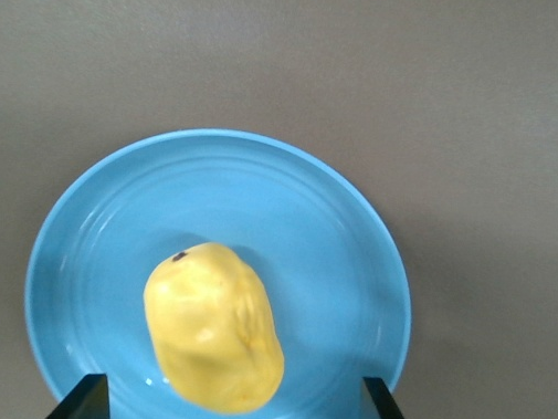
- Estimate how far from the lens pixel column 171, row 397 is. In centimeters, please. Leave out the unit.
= 24.0
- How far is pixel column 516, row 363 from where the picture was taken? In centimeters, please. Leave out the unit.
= 24.4
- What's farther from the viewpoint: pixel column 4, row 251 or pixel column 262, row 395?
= pixel column 4, row 251
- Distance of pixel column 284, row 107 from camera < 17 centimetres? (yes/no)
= No
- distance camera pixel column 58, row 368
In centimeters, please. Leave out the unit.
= 22.8
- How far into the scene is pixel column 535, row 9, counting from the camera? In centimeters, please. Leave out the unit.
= 21.4
